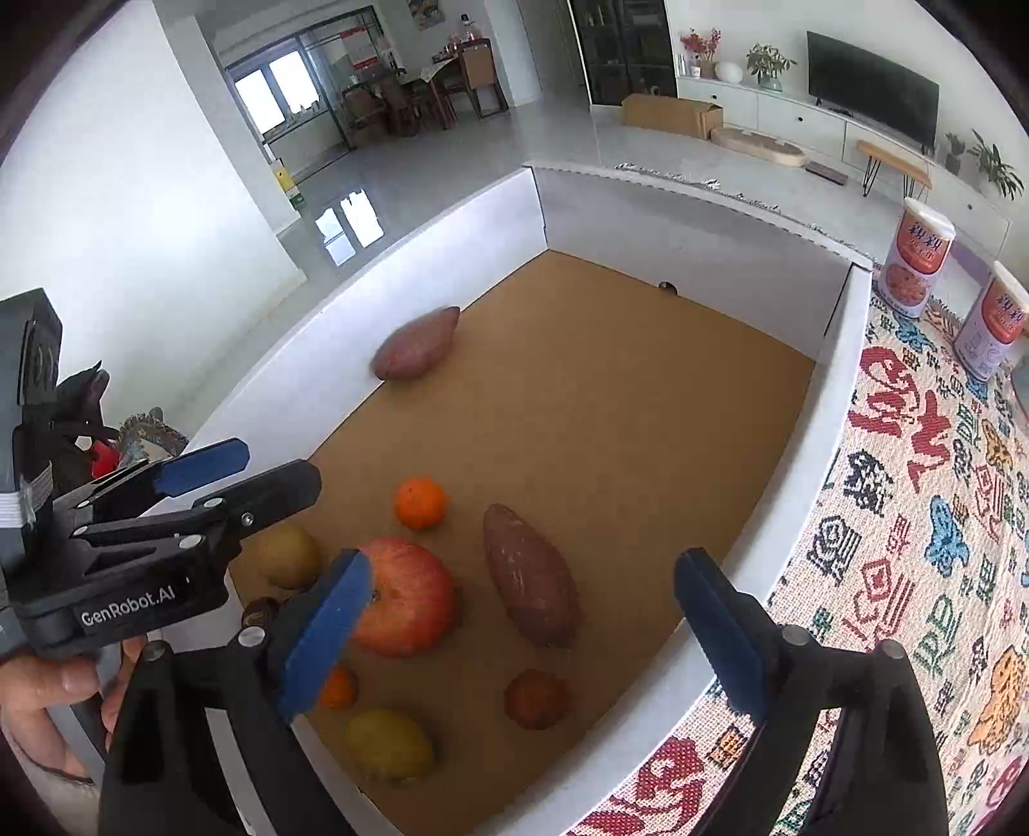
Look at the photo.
(1) How much length does the reddish-brown sweet potato @ (419, 343) have?
Solution: 8.1 cm.
(2) I'm trying to tell which is farther from the camera, the yellow fruit @ (387, 744) or the reddish-brown sweet potato @ (419, 343).
Solution: The reddish-brown sweet potato.
